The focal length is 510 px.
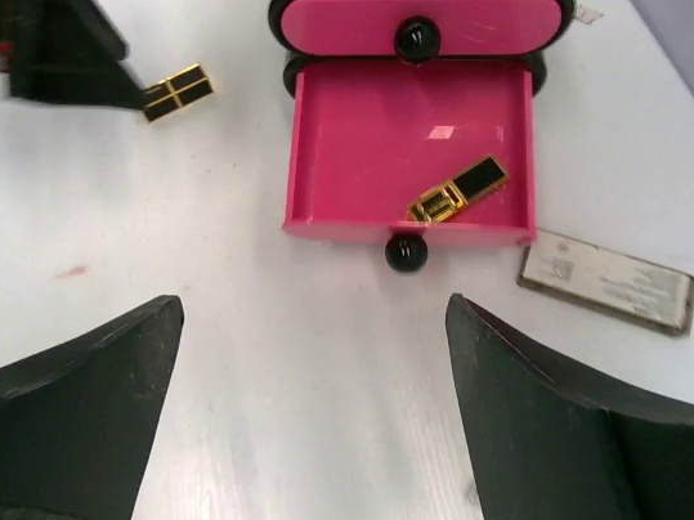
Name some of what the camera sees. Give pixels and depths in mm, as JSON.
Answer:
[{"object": "stowed tube", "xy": [457, 189], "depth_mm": 366}]

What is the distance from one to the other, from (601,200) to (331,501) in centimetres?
33.5

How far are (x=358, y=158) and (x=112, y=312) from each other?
9.69 inches

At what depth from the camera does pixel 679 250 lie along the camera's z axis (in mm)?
422

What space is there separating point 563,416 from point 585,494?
0.01m

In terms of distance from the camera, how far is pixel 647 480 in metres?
0.06

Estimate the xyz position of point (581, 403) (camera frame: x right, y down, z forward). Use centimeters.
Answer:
(3.5, 2.1, 7.6)

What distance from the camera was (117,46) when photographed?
0.40 meters

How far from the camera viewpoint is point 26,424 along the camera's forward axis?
75 millimetres

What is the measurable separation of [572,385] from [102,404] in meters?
0.09

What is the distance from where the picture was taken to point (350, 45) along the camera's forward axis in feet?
1.14

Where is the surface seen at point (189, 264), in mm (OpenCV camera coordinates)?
(-138, 4, 439)

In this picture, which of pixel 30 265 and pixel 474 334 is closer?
pixel 474 334

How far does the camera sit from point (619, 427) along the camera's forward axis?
0.06m

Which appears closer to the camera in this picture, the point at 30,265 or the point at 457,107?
the point at 457,107

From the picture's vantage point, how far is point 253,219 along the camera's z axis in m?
0.45

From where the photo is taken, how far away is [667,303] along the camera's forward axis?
394 millimetres

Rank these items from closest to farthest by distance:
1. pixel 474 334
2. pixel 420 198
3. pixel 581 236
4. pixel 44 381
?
1. pixel 44 381
2. pixel 474 334
3. pixel 420 198
4. pixel 581 236
